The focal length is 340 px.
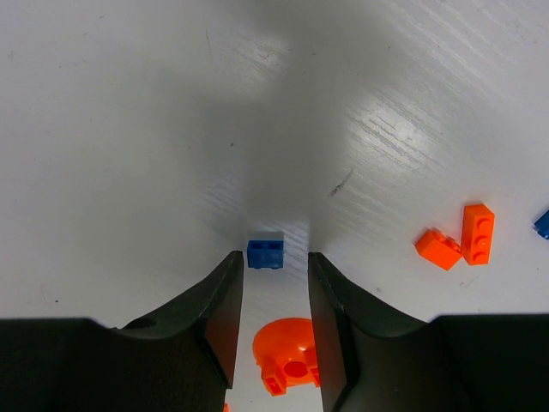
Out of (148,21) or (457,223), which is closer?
(148,21)

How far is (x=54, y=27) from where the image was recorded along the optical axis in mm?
115

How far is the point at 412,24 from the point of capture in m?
0.109

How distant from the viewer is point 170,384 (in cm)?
5.6

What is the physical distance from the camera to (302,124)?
12.6cm

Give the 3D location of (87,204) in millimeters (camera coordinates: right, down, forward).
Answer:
(-85, -2, 147)

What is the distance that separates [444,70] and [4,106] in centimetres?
16.4

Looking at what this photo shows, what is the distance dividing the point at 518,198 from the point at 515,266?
0.114 feet

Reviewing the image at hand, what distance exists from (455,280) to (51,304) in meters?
0.203

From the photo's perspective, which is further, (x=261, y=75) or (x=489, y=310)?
(x=489, y=310)

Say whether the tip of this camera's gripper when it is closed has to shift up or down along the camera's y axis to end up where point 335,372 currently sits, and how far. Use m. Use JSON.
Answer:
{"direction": "down", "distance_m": 0.019}

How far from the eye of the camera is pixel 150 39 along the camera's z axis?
0.379 feet

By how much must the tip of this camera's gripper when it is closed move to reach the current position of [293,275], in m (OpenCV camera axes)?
(0.009, 0.009, 0.009)

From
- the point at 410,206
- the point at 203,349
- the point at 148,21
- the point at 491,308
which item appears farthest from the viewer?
the point at 491,308

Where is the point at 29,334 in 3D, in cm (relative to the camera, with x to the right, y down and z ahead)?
(-2.5, 1.2, 3.3)

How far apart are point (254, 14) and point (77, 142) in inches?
3.35

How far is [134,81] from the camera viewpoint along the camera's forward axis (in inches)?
4.80

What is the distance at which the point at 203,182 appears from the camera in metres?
0.139

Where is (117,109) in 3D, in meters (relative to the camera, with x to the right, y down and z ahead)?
(-0.062, -0.038, 0.127)

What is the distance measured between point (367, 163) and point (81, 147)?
11.4cm

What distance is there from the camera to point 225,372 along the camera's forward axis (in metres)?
0.098

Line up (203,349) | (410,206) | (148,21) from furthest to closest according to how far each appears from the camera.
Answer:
(410,206) > (148,21) > (203,349)

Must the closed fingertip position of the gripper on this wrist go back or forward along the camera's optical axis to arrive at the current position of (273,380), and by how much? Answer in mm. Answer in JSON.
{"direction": "forward", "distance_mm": 25}

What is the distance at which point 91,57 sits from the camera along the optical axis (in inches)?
4.69

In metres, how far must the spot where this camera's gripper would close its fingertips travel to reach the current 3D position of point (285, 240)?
0.009

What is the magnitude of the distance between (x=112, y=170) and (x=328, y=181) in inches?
3.50
